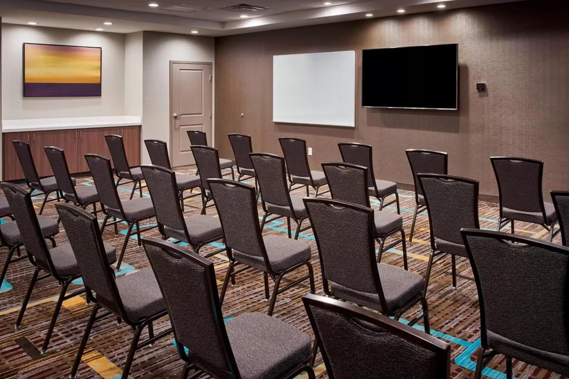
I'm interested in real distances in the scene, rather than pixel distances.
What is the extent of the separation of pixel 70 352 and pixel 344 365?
2.20 metres

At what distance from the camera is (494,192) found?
7851 mm

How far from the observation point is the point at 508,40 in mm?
7548

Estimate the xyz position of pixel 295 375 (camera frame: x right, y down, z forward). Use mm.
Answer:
(45, 739, 2198)

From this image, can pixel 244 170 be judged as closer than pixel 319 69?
Yes

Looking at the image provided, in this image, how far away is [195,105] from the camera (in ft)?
38.8

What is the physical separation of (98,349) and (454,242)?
2344 millimetres

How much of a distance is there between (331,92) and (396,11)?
1.97 metres

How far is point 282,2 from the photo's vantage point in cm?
828

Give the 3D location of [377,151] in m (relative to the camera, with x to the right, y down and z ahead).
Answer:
(1.55, -0.63, 9.21)

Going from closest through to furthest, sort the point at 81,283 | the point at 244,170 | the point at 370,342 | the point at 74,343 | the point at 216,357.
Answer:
the point at 370,342, the point at 216,357, the point at 74,343, the point at 81,283, the point at 244,170

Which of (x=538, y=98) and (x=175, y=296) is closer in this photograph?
(x=175, y=296)

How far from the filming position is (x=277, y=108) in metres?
10.8

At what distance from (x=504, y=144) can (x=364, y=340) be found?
695cm

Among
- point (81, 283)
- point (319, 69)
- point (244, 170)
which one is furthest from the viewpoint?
point (319, 69)

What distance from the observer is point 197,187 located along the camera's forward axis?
8023 mm

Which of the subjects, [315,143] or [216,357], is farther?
[315,143]

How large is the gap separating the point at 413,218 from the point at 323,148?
405cm

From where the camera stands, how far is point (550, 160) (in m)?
7.33

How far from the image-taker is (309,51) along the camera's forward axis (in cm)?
1013

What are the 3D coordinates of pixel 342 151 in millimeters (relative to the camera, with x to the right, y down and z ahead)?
(626, -409, 6024)

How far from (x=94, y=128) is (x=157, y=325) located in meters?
7.35

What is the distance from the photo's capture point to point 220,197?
3.53 metres
